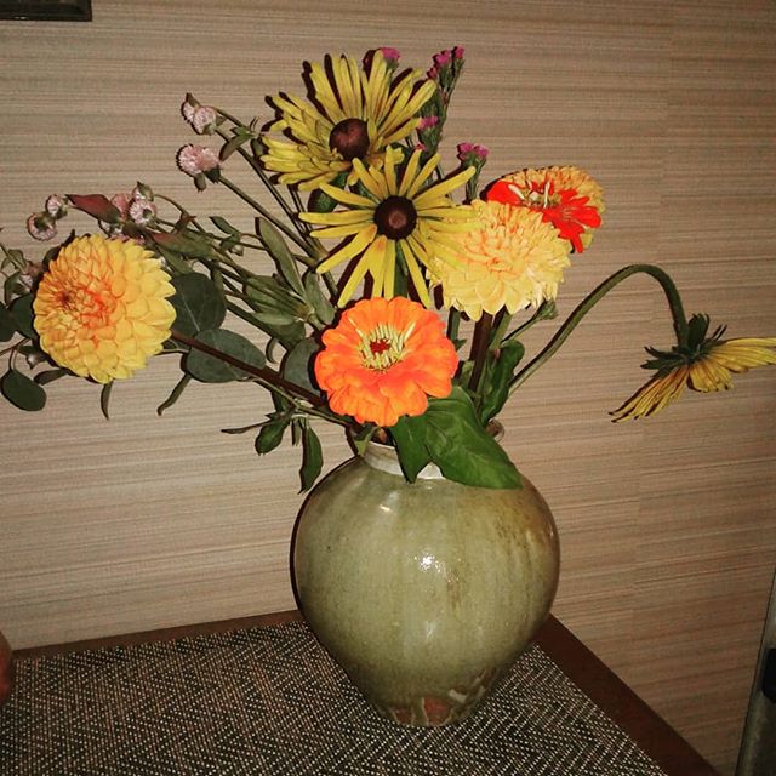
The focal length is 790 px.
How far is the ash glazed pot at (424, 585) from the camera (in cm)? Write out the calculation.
Endpoints: (392, 450), (394, 718)
Actual size ≈ 22.1 cm
Size in the image = √((394 - 392)² + (718 - 450)²) = 268 px
Depth = focal length · actual size / size in the image = 790 · 22.1 / 268 = 65.1 cm
